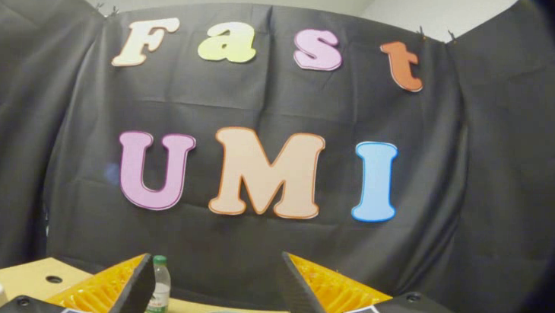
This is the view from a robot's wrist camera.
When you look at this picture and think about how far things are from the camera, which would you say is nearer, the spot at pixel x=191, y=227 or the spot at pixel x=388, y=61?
Pretty sure it's the spot at pixel x=191, y=227.
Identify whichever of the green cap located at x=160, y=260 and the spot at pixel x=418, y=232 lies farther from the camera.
The spot at pixel x=418, y=232 is further away.
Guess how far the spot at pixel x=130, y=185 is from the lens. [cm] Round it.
Around 76cm.
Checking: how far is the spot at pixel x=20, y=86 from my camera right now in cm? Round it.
About 54cm.
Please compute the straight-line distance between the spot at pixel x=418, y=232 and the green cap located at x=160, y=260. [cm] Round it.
I get 84cm.
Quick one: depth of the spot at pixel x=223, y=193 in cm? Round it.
I'd estimate 77cm.
